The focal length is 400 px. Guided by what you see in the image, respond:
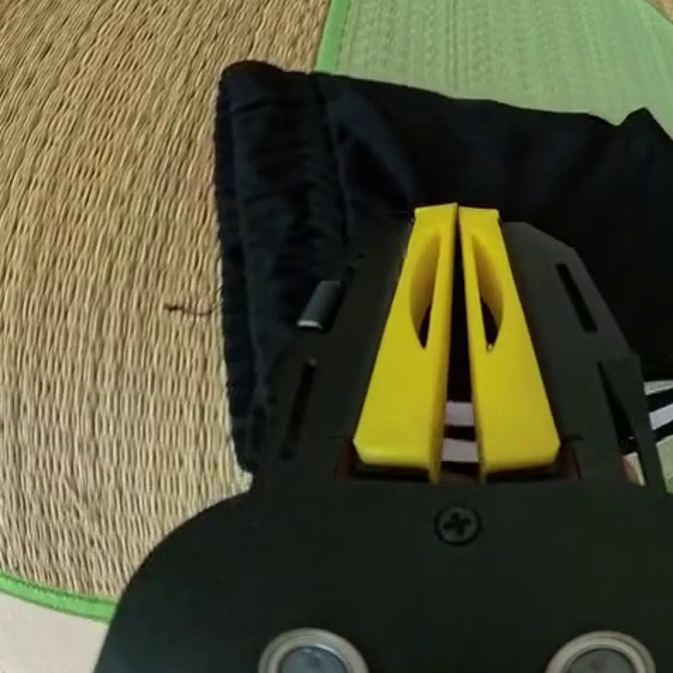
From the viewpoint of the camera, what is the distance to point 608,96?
13.40 inches

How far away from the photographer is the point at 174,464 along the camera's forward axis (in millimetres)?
218

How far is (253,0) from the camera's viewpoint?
0.242m

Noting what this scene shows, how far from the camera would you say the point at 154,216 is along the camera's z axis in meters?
0.223

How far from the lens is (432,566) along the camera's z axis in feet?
0.172

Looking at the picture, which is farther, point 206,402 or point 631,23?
point 631,23

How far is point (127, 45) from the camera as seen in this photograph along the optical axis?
219 millimetres

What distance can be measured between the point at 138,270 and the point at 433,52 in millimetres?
290

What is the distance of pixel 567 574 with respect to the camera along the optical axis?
4.6cm

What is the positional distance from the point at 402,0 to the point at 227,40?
0.568 feet

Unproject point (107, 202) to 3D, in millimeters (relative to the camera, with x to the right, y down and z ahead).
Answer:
(-141, -68, 216)

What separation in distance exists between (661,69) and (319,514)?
76.4 centimetres

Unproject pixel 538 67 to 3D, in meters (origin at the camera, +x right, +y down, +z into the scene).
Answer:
(0.203, -0.282, 0.313)

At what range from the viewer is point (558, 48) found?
32.4cm

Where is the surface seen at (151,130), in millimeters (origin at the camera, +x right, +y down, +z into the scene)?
(-126, -118, 223)

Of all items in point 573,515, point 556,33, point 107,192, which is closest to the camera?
point 573,515

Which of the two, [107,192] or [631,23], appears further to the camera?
[631,23]

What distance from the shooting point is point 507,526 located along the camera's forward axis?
5.2 cm

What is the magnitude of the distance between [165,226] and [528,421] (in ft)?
0.727

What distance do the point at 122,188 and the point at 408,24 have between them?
0.272 meters

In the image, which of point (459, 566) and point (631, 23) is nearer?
point (459, 566)

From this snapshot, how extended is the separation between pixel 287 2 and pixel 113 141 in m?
0.178

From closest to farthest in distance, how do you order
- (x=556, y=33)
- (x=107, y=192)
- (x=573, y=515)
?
1. (x=573, y=515)
2. (x=107, y=192)
3. (x=556, y=33)
